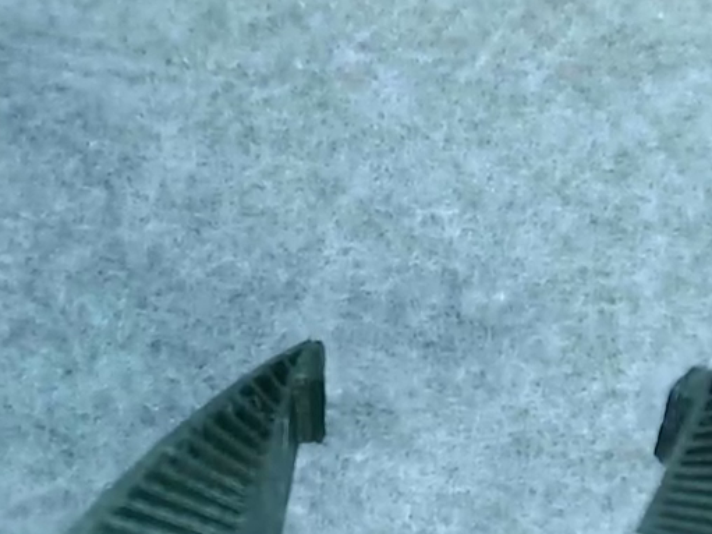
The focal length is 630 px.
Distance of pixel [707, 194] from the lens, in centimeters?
About 15.2 centimeters
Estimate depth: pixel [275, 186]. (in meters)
About 0.158 meters
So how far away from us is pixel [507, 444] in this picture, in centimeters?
About 15.0 centimeters
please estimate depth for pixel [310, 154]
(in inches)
About 6.2 inches
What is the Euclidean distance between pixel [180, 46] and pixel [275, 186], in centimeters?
About 4.6 centimeters
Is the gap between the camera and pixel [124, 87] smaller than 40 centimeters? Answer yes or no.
Yes
